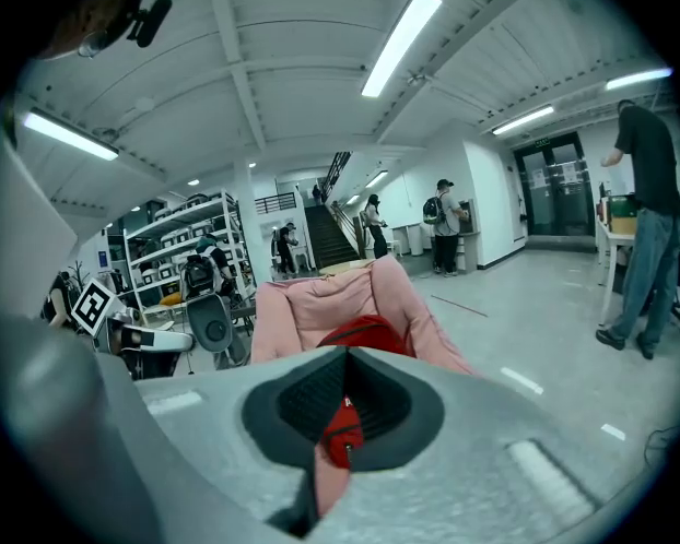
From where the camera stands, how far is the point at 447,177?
2.63m

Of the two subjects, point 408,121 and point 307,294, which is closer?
point 307,294

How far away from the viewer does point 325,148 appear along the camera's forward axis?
2.49m

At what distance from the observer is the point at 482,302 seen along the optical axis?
1.61 m

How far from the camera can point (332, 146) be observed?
8.247 feet

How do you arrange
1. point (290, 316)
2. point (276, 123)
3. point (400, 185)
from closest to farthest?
point (290, 316) → point (276, 123) → point (400, 185)

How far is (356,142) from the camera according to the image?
2587mm

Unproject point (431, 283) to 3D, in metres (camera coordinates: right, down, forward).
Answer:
(1.566, 0.204, 2.625)

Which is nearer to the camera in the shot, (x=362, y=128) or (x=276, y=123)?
(x=276, y=123)

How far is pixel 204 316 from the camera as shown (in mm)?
1047

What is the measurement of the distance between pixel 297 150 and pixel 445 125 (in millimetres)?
2863

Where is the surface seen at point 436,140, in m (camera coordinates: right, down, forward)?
(1.964, -2.682, 2.517)

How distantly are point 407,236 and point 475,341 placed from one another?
10.808 ft

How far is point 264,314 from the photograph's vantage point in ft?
1.95

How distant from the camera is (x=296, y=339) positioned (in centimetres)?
62.0

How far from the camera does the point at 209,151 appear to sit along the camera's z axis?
1921 millimetres

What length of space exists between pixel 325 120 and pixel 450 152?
2369mm

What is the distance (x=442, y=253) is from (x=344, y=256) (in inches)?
115.49

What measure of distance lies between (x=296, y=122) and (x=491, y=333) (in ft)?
11.75

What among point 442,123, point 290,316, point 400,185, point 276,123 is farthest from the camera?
point 400,185

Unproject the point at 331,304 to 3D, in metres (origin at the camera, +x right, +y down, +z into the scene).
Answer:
(-0.034, 0.133, 0.674)

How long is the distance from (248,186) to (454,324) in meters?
3.39

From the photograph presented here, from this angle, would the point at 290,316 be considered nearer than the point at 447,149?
Yes
